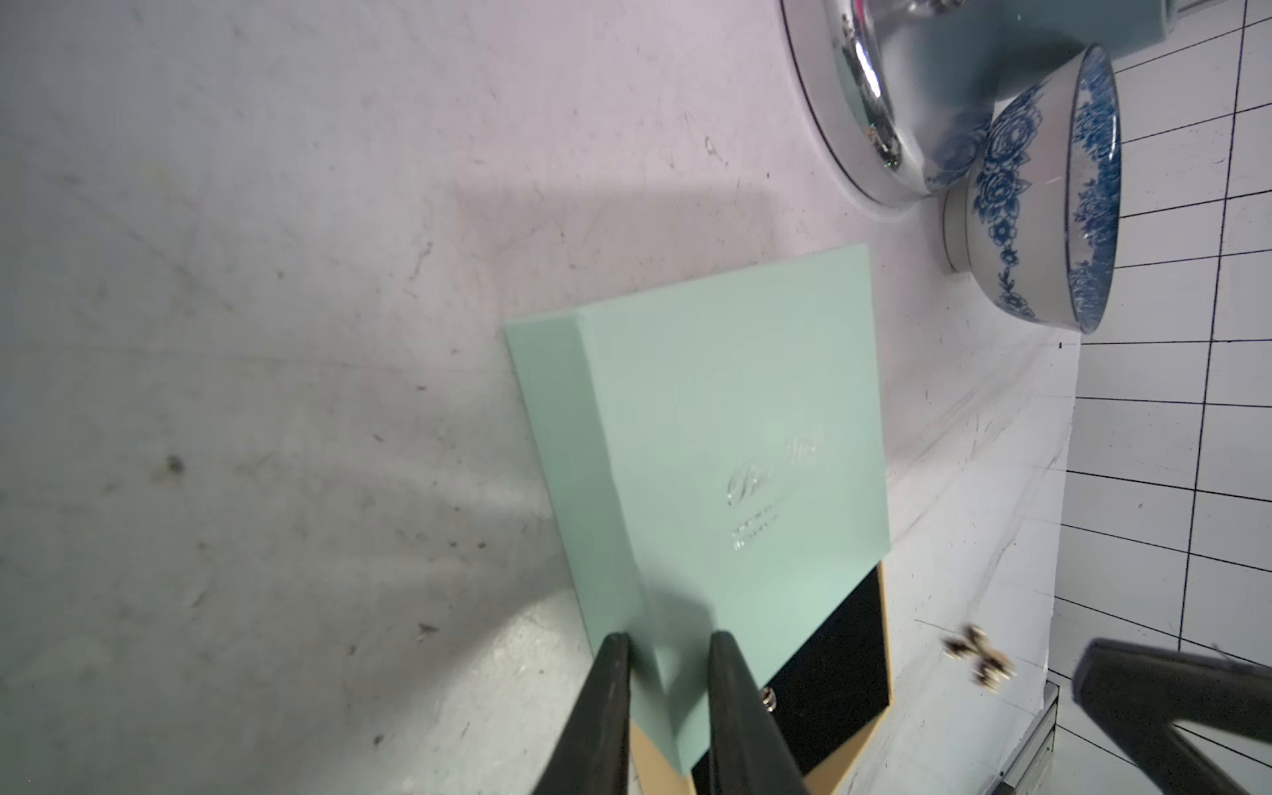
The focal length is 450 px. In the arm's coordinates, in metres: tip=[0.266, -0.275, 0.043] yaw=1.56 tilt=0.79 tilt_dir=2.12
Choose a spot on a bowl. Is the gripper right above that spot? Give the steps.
Bowl: at (1031, 213)
Spot straight below the gripper: (644, 647)
Error right in the picture ≈ 0.189 m
Error up in the picture ≈ 0.112 m
Picture right, in the arm's axes = (cos(yaw), sin(yaw)) = (cos(1.56), sin(1.56)) = (0.011, 1.000)
Picture up, in the arm's axes = (-sin(yaw), cos(yaw)) = (-1.000, 0.011)
Move = error right × picture right + error up × picture up = 0.189 × (0.011, 1.000) + 0.112 × (-1.000, 0.011) = (-0.110, 0.190) m
New position = tip + move = (0.266, -0.275) + (-0.110, 0.190) = (0.156, -0.085) m
Length of the move = √((-0.110)² + 0.190²) = 0.220 m
Lined up (within 0.02 m)? 0.220 ≥ 0.02, so no
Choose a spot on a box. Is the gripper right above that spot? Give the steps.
Box: at (699, 390)
Spot straight below the gripper: (644, 647)
Error right in the picture ≈ 0.006 m
Error up in the picture ≈ 0.051 m
Picture right, in the arm's axes = (cos(yaw), sin(yaw)) = (cos(1.56), sin(1.56)) = (0.011, 1.000)
Picture up, in the arm's axes = (-sin(yaw), cos(yaw)) = (-1.000, 0.011)
Move = error right × picture right + error up × picture up = 0.006 × (0.011, 1.000) + 0.051 × (-1.000, 0.011) = (-0.051, 0.007) m
New position = tip + move = (0.266, -0.275) + (-0.051, 0.007) = (0.215, -0.268) m
Length of the move = √((-0.051)² + 0.007²) = 0.051 m
Lined up (within 0.02 m)? 0.051 ≥ 0.02, so no
